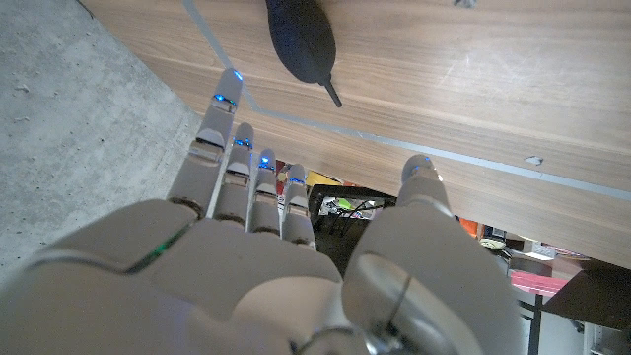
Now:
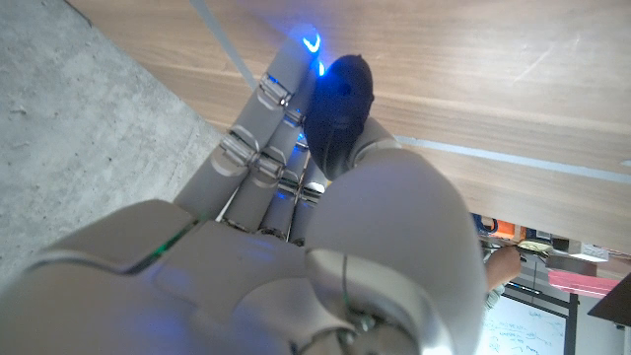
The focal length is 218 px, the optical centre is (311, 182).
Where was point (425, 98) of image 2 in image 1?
[376, 99]
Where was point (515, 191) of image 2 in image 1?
[461, 186]
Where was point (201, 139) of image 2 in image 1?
[190, 129]
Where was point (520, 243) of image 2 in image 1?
[479, 240]
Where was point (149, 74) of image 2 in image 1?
[143, 65]
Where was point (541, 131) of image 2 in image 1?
[465, 131]
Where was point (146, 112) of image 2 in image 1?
[138, 100]
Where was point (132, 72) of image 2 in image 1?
[128, 62]
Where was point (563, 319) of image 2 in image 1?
[528, 322]
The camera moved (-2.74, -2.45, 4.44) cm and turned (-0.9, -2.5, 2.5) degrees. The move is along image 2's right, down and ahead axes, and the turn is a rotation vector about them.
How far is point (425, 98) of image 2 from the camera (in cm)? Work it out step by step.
Match in image 1: (376, 99)
Lens distortion: small
With the camera's turn undone = (376, 99) rotated by (0.9, 2.5, -2.5) degrees = (383, 91)
Parallax in x = 383 - 425 = -42 px
Pixels from centre = 383 - 311 = 72 px
Depth = (focal length * move right - pixels from centre * move ahead) / parallax = (218 * (-2.74) - 72 * 4.44) / (-42) = (-597.32 - 319.68) / (-42) = -917 / (-42) = 21.8 cm
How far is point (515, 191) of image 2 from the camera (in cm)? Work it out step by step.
Match in image 1: (461, 186)
Lens distortion: small
With the camera's turn undone = (461, 186) rotated by (0.9, 2.5, -2.5) degrees = (475, 176)
Parallax in x = 475 - 515 = -40 px
Pixels from centre = 475 - 311 = 164 px
Depth = (focal length * move right - pixels from centre * move ahead) / parallax = (218 * (-2.74) - 164 * 4.44) / (-40) = (-597.32 - 728.16) / (-40) = -1325.48 / (-40) = 33.1 cm
